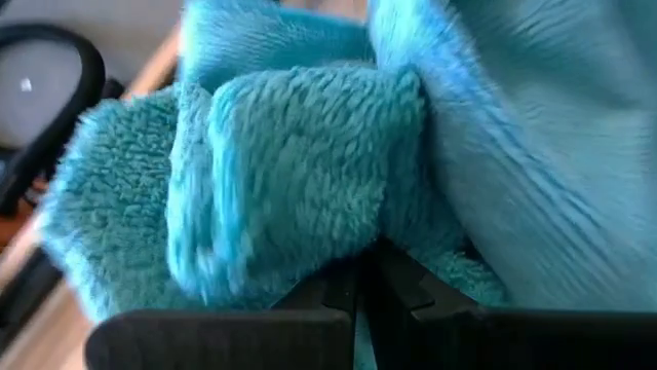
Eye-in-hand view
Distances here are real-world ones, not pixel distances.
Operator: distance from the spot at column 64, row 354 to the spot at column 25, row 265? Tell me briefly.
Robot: They're about 6.6 cm apart.
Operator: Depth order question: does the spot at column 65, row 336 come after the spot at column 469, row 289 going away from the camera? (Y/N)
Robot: Y.
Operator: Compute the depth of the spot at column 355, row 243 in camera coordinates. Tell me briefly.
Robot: About 8.1 cm from the camera.
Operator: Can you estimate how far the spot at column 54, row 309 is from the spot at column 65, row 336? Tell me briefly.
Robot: It's about 1.9 cm.
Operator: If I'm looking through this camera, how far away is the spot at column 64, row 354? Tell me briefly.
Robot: It's roughly 22.1 cm from the lens.
